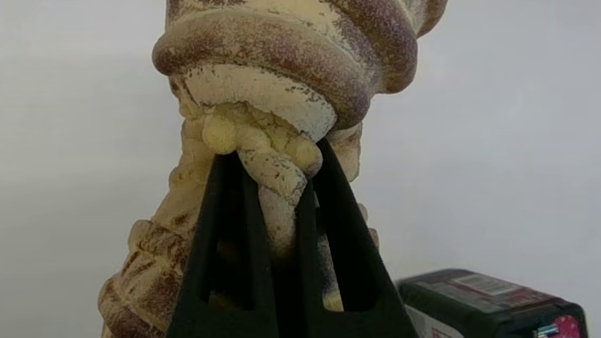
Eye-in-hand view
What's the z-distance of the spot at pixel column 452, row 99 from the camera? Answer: 0.334 meters.
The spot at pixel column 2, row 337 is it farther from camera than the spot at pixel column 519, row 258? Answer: Nope.
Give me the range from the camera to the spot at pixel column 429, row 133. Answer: 0.329 meters.
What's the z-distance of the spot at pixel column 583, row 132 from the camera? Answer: 0.364 meters.
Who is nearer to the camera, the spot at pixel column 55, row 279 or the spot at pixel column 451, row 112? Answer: The spot at pixel column 55, row 279.
